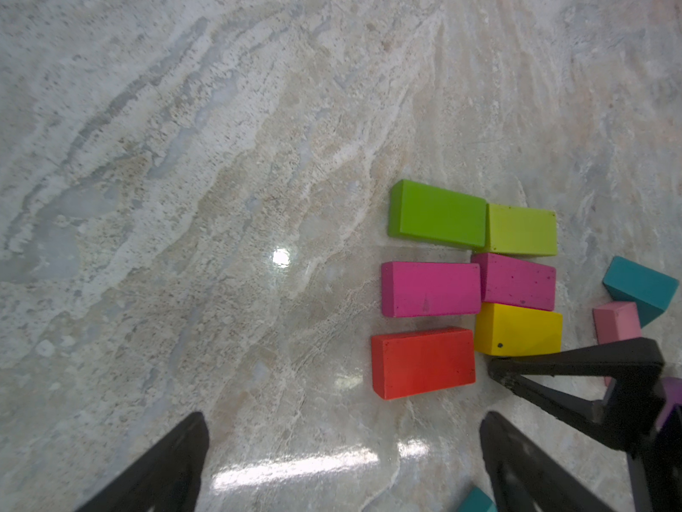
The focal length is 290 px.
Operator: what correction lines the end effector up with the green block at (x=438, y=216)? horizontal and vertical
Robot: Right by 55 millimetres, up by 34 millimetres.
Operator: Where is the red block at (x=421, y=361) left-right relative to the gripper fingers, and how far?
Robot: Right by 42 millimetres.
Operator: How far ahead along the tool axis is the red block at (x=421, y=361) from the TCP?
Robot: Around 56 millimetres.
Operator: Along the approach axis only, how far from the fingertips to the magenta block at (x=515, y=281)?
Robot: Around 96 millimetres.
Operator: The magenta block at (x=515, y=281) on the left side of the tool? (yes/no)
Robot: No.
Operator: lateral/vertical alignment correction for the pink block at (x=421, y=289)
Robot: Right by 43 millimetres, up by 2 millimetres.
Operator: Is the teal block at (x=634, y=283) sitting left or right of the fingertips?
Robot: Right.
Operator: Along the approach direction, how far is the green block at (x=438, y=216) past the fingertips?
Robot: Around 98 millimetres.
